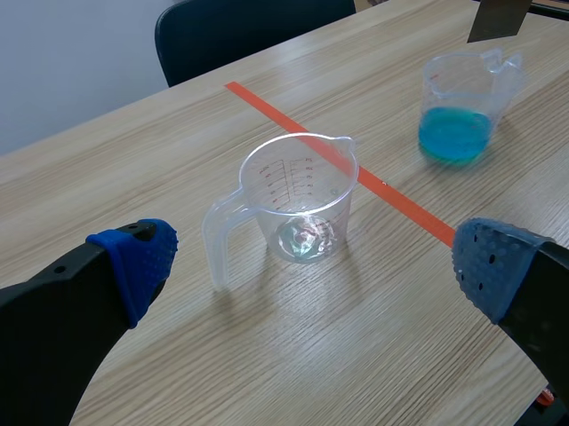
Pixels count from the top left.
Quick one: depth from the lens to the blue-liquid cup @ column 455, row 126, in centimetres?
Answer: 35.9 centimetres
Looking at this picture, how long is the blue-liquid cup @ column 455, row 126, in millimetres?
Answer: 117 millimetres
